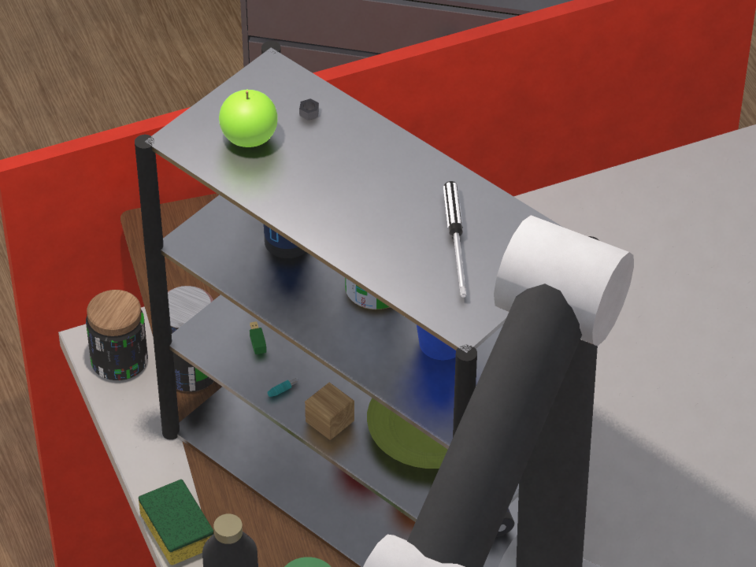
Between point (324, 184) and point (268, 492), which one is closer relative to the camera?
point (324, 184)

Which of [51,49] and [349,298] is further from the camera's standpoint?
[51,49]

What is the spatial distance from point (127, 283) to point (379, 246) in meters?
0.883

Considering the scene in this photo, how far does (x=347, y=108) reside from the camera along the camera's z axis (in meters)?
2.706

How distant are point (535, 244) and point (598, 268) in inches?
2.48

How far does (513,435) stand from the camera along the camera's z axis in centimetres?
225.2

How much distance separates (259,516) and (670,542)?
466 millimetres

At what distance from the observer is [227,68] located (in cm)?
470.7

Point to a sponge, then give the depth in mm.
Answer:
[176,521], 2898 mm

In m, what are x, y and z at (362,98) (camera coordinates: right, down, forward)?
(-0.020, -0.237, 3.320)

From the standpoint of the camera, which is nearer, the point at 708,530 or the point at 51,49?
the point at 708,530

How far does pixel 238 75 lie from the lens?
8.988ft

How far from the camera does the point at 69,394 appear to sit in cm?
350.2

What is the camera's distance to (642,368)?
10.148 ft

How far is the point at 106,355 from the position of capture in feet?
9.975

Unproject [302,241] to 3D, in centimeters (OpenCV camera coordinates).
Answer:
(-7.6, -4.2, 257.7)

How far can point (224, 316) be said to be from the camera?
292.9cm

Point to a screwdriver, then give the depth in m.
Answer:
(455, 227), 2.571 m

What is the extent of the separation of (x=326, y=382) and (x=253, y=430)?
0.619 ft
